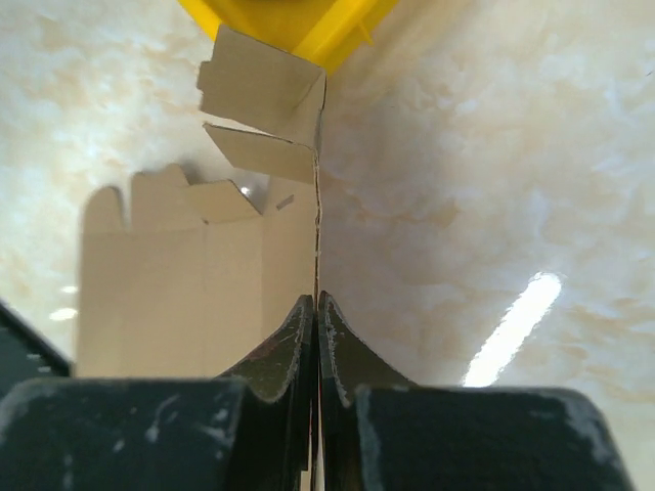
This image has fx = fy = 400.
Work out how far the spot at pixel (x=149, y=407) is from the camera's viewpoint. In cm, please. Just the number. 3.2
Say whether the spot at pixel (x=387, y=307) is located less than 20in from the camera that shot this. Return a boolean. True
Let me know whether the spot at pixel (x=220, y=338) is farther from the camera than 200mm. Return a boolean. True
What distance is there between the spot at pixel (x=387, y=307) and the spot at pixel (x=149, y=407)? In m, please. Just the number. 0.242
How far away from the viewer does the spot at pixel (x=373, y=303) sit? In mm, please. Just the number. 269
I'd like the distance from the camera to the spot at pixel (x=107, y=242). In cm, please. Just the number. 32.9
